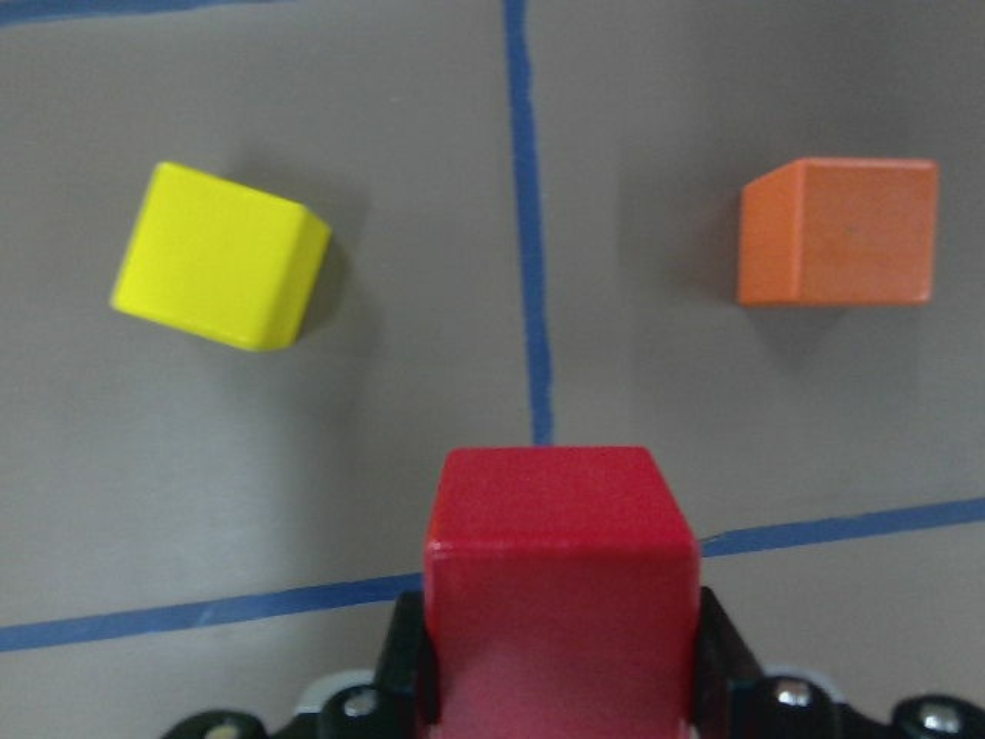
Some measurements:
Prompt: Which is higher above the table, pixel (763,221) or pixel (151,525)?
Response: pixel (763,221)

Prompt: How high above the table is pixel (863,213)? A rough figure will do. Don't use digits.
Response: forty-nine millimetres

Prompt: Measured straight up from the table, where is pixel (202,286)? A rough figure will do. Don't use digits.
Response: thirty-nine millimetres

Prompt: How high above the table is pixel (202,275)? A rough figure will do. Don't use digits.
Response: thirty-nine millimetres

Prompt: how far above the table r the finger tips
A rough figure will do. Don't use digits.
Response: one hundred thirteen millimetres

